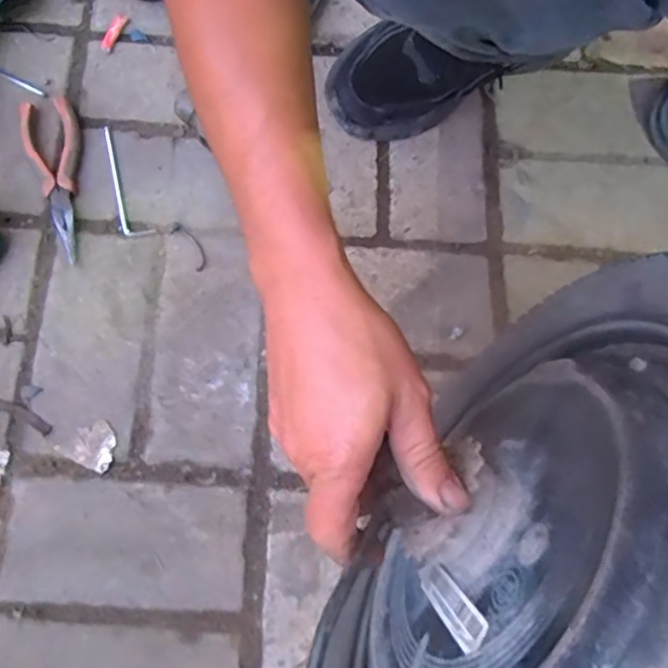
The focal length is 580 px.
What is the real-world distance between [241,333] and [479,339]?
20.2cm

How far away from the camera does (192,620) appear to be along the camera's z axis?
1.554ft

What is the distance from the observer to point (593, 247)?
0.56m

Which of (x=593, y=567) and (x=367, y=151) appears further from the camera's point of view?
(x=367, y=151)

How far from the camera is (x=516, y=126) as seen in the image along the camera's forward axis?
56.1 centimetres

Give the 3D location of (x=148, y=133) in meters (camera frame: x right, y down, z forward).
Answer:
(-0.173, -0.188, 0.504)

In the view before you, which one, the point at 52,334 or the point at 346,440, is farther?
the point at 52,334

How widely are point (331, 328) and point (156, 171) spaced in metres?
0.31

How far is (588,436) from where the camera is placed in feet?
0.96

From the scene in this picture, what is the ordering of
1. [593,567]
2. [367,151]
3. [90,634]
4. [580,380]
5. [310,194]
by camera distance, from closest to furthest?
1. [593,567]
2. [310,194]
3. [580,380]
4. [90,634]
5. [367,151]

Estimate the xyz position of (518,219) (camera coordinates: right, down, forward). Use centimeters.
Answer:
(16.7, -11.0, 55.3)

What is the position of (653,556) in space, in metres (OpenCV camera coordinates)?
(0.107, 0.072, 0.235)

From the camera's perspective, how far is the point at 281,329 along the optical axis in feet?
0.96

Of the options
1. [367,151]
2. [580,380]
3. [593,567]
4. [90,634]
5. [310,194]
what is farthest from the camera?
[367,151]

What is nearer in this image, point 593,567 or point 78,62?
point 593,567

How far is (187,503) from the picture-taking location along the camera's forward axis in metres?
0.48

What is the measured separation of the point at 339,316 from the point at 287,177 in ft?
0.24

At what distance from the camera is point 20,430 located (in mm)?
465

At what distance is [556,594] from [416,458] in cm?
6.9

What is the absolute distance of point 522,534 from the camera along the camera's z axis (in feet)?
0.95

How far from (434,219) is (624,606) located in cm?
36.2

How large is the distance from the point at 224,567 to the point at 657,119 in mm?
550

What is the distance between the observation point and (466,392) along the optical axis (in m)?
0.46
